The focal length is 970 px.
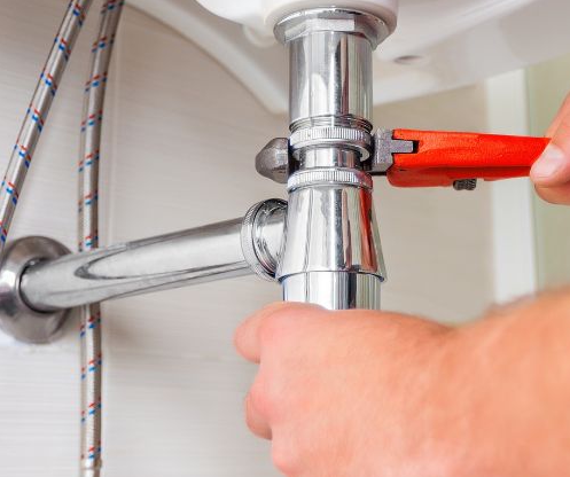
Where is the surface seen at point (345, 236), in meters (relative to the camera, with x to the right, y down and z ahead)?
(0.02, 0.00, 0.39)

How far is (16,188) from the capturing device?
0.48m

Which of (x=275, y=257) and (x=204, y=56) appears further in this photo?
(x=204, y=56)

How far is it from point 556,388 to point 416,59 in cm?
36

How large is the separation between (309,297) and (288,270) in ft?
0.05

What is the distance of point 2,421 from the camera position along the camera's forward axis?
1.78 ft

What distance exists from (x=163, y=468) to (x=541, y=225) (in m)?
0.45

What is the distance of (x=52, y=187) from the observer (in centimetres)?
58

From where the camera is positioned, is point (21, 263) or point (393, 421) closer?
point (393, 421)

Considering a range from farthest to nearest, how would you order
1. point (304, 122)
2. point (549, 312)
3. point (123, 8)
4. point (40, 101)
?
1. point (123, 8)
2. point (40, 101)
3. point (304, 122)
4. point (549, 312)

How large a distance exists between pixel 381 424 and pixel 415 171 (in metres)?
0.18

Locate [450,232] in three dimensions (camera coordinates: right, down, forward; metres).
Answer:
(0.14, -0.01, 0.86)

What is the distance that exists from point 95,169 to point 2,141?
65 millimetres

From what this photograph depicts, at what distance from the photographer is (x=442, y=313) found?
83cm

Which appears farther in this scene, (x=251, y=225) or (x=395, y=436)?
(x=251, y=225)

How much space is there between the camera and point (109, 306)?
0.60 m

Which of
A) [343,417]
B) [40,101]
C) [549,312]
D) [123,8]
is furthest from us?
[123,8]

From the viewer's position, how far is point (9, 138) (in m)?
0.56

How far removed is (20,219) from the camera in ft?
1.85

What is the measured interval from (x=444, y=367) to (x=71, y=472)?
0.37m

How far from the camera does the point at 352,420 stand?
0.92ft

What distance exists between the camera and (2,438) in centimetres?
54

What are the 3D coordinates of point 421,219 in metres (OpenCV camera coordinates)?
(0.12, -0.02, 0.83)
